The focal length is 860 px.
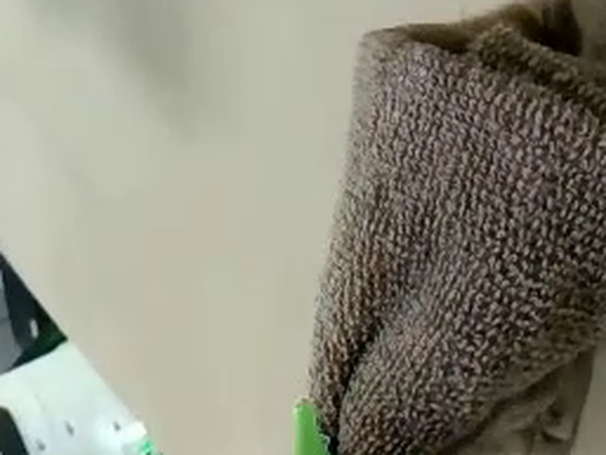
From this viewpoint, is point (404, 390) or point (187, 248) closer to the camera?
point (404, 390)

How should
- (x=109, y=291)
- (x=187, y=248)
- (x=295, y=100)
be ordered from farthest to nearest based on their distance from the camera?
(x=109, y=291) > (x=187, y=248) > (x=295, y=100)

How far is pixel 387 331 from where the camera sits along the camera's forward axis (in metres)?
0.13

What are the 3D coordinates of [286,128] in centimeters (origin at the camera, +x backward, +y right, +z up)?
(-30.3, -0.5, 3.5)

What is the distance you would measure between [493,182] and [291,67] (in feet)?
0.58

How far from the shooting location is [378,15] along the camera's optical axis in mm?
247

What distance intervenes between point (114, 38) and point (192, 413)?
21.0 cm

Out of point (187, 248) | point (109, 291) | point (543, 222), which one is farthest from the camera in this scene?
point (109, 291)

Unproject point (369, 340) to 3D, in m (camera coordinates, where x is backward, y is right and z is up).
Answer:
(-0.133, 0.010, -0.018)

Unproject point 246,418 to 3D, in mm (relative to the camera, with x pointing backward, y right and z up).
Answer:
(-414, -26, -94)

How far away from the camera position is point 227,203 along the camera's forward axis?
1.162 feet

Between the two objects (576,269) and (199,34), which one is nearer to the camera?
(576,269)

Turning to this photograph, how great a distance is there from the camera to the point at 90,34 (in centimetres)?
40.3

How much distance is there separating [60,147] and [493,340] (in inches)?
15.98

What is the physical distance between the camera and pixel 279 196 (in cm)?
32.2

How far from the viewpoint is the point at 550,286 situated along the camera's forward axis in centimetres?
12.2

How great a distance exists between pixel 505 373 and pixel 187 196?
0.27 meters

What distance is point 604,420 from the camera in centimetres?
22.9

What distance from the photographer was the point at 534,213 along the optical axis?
0.392 feet

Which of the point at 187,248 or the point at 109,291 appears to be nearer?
the point at 187,248

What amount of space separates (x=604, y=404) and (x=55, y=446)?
0.60 metres

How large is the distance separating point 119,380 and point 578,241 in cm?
47.0

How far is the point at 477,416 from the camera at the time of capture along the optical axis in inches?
5.02
